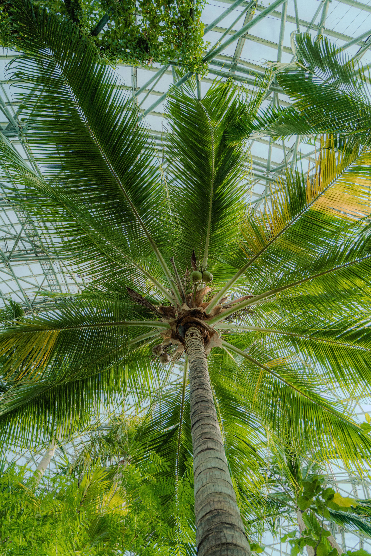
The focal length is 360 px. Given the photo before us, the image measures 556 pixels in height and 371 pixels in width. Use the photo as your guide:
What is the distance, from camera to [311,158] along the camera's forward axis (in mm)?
4074

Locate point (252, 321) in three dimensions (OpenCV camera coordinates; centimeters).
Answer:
(78, 51, 428)

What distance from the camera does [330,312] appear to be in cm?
338

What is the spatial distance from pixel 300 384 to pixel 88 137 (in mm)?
3124

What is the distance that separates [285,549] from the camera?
17.4 m

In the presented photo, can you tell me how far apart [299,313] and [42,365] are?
247 centimetres

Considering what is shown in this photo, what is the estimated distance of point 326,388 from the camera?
3621mm

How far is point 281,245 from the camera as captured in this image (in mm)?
3527

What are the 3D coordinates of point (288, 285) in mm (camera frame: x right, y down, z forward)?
(987, 70, 3488)

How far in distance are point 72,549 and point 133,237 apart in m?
2.45

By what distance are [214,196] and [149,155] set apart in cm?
78

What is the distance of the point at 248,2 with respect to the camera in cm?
861

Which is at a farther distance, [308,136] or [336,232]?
[308,136]

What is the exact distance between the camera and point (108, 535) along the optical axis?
2.52 metres

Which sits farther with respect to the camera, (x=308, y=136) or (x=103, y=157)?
(x=308, y=136)

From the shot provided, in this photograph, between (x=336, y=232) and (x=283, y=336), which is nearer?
(x=336, y=232)

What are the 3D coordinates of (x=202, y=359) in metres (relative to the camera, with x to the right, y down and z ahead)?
(0.14, 0.66, 2.96)

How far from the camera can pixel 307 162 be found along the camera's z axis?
1401 cm

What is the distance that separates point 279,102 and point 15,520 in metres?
10.5

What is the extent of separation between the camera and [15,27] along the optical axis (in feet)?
9.77

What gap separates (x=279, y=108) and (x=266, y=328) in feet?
7.43
